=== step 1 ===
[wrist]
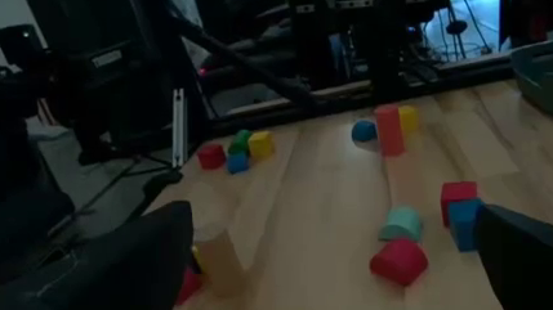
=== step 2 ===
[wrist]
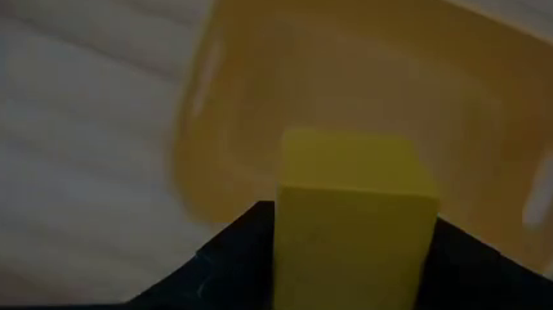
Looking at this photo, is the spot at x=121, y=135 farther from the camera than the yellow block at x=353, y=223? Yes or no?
yes
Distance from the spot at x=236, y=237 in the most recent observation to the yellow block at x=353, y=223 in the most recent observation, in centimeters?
2.3
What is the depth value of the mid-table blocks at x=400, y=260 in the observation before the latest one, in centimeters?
32.8
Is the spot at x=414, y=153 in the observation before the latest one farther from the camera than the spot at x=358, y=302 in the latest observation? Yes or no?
yes
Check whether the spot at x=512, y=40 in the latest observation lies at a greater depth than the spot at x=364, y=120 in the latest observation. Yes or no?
no
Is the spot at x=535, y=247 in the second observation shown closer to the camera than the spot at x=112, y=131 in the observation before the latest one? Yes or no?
yes
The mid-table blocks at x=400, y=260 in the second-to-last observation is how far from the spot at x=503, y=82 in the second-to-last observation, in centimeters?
48.1
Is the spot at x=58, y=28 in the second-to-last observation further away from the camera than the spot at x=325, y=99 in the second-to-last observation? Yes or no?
yes
